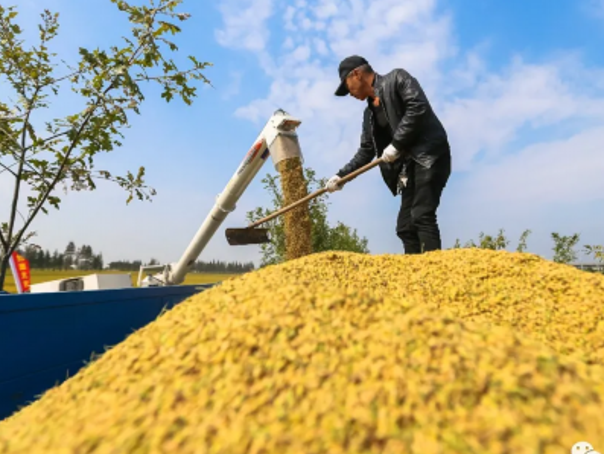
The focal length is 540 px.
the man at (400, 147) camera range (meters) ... 3.72
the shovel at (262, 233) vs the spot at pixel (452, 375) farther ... shovel at (262, 233)
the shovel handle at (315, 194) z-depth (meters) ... 3.85
